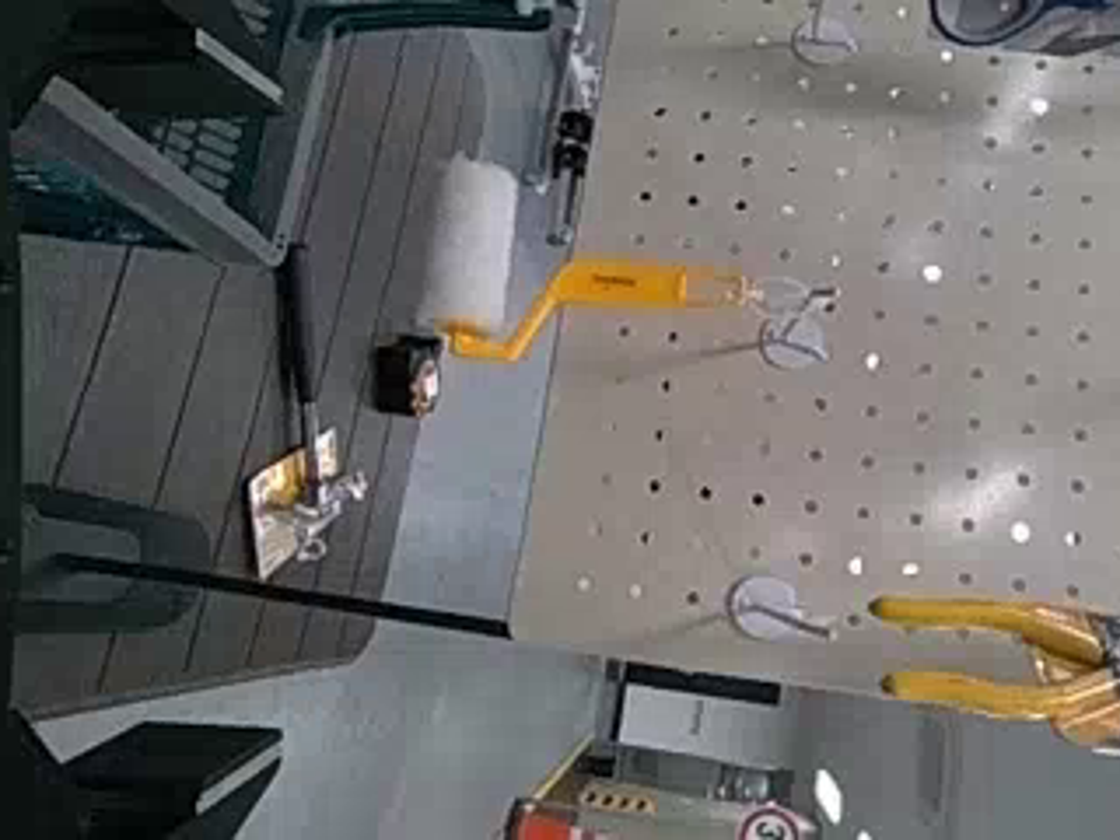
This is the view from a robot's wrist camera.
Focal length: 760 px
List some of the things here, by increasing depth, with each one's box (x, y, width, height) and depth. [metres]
- yellow paint roller: [416, 158, 336, 206]; 0.346 m
- metal pegboard hook: [728, 578, 108, 62]; 0.404 m

